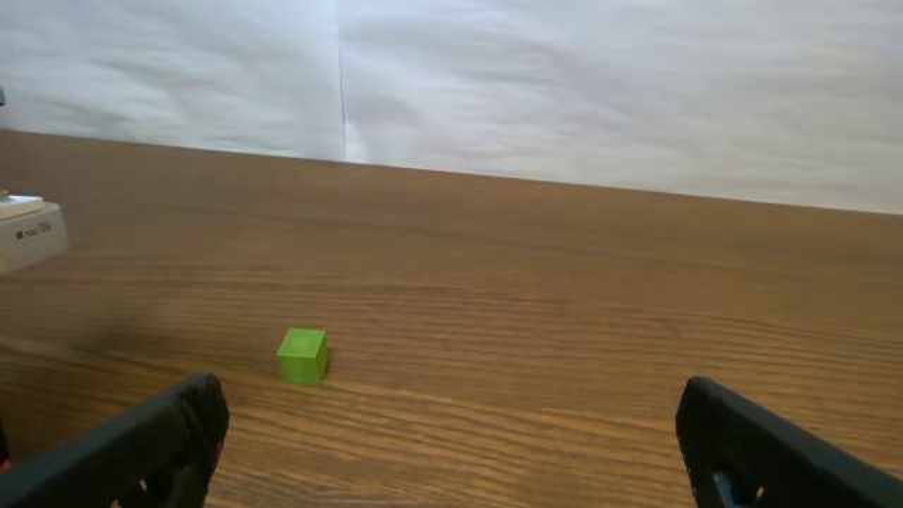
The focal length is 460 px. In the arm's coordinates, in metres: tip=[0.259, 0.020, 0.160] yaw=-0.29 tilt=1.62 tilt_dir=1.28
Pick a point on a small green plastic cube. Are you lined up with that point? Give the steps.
Small green plastic cube: pixel (302, 354)
Spot straight below the gripper: below the picture
Error right in the picture ≈ -0.103 m
Error up in the picture ≈ 0.152 m
Picture right, in the arm's axes = (cos(yaw), sin(yaw)) = (cos(-0.29), sin(-0.29)) = (0.958, -0.286)
Picture up, in the arm's axes = (-sin(yaw), cos(yaw)) = (0.286, 0.958)
Move = error right * picture right + error up * picture up = -0.103 * (0.958, -0.286) + 0.152 * (0.286, 0.958) = (-0.055, 0.175) m
Goal = tip + move = (0.259, 0.020) + (-0.055, 0.175) = (0.204, 0.195) m
Distance to move = sqrt((-0.055)^2 + 0.175^2) = 0.183 m
Lined up (within 0.02 m)? 0.183 >= 0.02, so no
